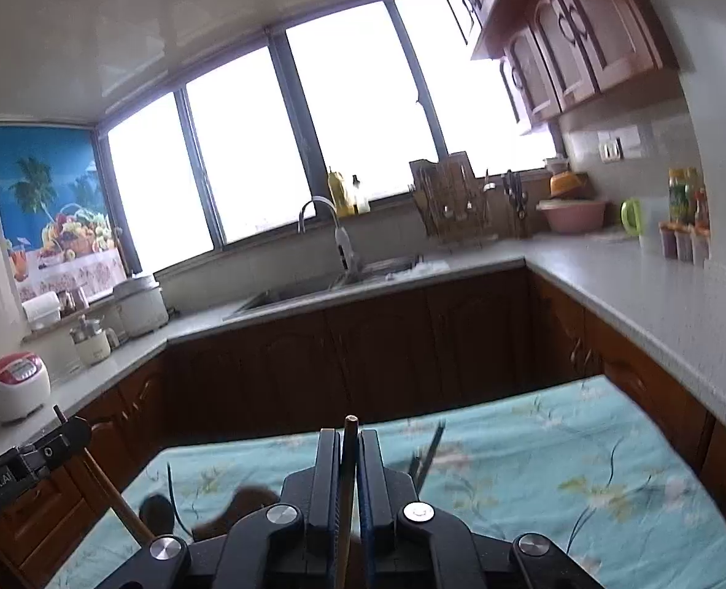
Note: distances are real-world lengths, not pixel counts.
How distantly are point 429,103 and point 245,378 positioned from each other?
58.65 inches

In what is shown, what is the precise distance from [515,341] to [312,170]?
1237 mm

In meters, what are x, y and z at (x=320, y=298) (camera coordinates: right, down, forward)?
(-0.142, 0.014, 1.253)

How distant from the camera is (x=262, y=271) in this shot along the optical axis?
1.867 metres

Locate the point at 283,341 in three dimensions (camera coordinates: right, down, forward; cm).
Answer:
(-27.3, 15.9, 127.5)

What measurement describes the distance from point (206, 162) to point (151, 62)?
692mm

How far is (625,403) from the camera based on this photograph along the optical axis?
374 mm

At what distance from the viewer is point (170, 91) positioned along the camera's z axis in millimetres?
1739

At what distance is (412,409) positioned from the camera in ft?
4.150

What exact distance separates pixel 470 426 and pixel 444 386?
82.4 centimetres

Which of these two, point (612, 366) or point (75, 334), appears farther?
point (75, 334)

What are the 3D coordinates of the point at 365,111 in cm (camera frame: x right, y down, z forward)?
(2.2, -90.3, 170.4)

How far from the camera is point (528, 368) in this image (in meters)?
1.167

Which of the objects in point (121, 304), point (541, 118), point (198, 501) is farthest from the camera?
point (121, 304)

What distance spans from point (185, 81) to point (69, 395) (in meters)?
1.745

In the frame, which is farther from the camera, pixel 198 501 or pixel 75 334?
pixel 75 334

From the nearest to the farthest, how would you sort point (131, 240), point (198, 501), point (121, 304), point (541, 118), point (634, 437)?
1. point (634, 437)
2. point (198, 501)
3. point (541, 118)
4. point (121, 304)
5. point (131, 240)

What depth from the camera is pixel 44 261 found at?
1.330 metres

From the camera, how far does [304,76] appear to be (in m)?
1.699

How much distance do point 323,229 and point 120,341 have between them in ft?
3.675

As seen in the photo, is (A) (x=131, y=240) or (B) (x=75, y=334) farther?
(A) (x=131, y=240)

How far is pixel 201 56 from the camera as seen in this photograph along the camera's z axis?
166.0 cm

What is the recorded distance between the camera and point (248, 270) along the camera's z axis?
1.876 metres
